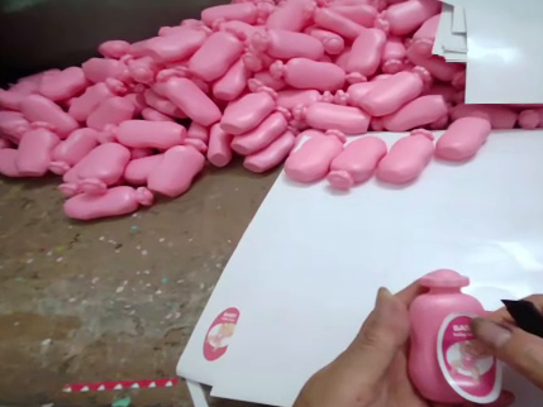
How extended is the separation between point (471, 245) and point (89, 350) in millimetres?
324

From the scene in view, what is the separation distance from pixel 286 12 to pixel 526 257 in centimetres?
46.2

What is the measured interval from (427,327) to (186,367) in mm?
190

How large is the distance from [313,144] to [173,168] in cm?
15.4

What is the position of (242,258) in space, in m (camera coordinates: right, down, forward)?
(-0.022, 0.062, 0.338)

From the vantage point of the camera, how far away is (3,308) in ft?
1.290

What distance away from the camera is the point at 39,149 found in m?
0.517

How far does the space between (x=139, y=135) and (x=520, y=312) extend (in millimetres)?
437

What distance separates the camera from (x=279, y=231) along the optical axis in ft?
1.127

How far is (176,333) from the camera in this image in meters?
0.327

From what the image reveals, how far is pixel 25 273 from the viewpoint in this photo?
424mm

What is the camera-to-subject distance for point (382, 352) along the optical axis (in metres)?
0.162

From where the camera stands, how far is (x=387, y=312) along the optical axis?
171 mm

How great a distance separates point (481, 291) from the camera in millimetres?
256

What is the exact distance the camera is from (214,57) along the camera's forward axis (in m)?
0.473

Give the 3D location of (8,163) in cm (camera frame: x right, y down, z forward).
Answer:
(-30.0, -6.0, 53.0)

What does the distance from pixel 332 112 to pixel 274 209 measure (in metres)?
0.170

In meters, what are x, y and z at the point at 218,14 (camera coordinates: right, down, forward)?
(-0.059, -0.312, 0.532)
